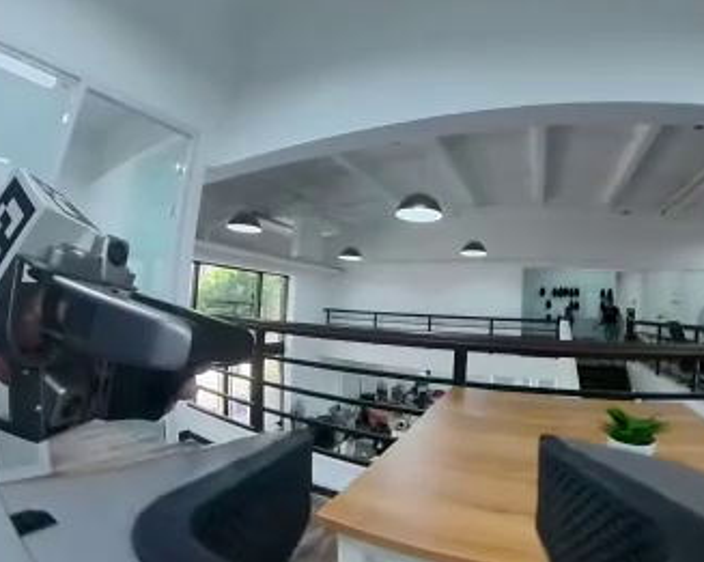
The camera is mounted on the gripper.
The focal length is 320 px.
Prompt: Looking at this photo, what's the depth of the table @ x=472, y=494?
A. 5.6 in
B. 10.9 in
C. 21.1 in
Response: C.

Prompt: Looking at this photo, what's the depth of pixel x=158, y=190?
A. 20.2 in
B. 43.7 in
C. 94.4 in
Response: C.

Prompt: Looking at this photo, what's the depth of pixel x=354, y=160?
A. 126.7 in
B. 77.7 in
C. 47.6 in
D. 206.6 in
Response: D.

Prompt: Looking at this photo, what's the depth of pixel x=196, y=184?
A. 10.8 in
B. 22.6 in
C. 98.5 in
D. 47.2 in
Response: C.

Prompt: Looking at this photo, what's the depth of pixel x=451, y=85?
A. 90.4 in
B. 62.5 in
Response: B.

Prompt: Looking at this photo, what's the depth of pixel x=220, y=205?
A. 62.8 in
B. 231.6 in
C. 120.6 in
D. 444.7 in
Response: B.

